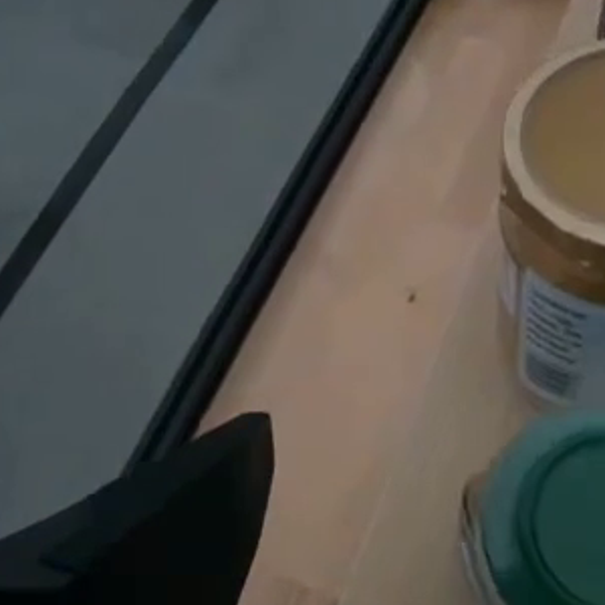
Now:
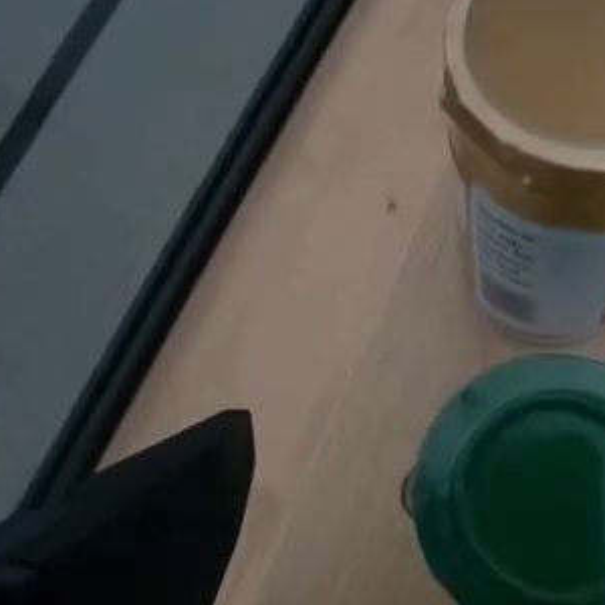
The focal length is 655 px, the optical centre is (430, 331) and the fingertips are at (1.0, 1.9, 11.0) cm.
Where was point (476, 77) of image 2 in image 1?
[534, 175]
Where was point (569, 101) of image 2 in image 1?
out of view
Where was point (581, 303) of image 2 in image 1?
out of view
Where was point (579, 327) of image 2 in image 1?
out of view
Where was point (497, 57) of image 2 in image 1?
[551, 158]
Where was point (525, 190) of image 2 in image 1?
[581, 271]
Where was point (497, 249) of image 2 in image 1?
[547, 328]
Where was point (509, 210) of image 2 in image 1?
[563, 291]
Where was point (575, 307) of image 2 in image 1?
out of view
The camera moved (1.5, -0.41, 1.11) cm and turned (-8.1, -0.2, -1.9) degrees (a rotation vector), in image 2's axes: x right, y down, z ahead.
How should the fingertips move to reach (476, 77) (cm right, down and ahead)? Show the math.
Same point in image 1: (534, 175)
Lens distortion: small
With the camera's turn undone = (534, 175) rotated by (8.1, 0.2, 1.9) degrees = (548, 77)
Disparity in x = 548 - 476 = 72 px
Pixels from centre = 548 - 430 = 118 px
Depth = (focal length * move right - pixels from centre * move ahead) / disparity = (655 * 1.5 - 118 * 1.11) / 72 = (982.5 - 130.98) / 72 = 851.52 / 72 = 11.8 cm
Right of the camera = (x - centre x) * depth / focal length = (476 - 430) * 11.8 / 655 = 0.8 cm
Down from the camera = (y - centre y) * depth / focal length = (77 - 331) * 11.8 / 655 = -4.6 cm
Offset = (right, down, depth) - fingertips = (0.8, -4.6, 11.8) - (1.0, 1.9, 11.0) = (-0.2, -6.5, 0.8) cm
Between the fingers? no
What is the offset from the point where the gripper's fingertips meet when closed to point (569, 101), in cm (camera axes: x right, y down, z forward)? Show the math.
Same point in image 1: out of view, so can't triangulate
Depth ≈ 11.7 cm
Right of the camera = (x - centre x) * depth / focal length = (569 - 430) * 11.7 / 655 = 2.5 cm
Down from the camera = (y - centre y) * depth / focal length = (101 - 331) * 11.7 / 655 = -4.1 cm
Offset = (right, down, depth) - fingertips = (2.5, -4.1, 11.7) - (1.0, 1.9, 11.0) = (1.5, -6.0, 0.7) cm
Between the fingers? no
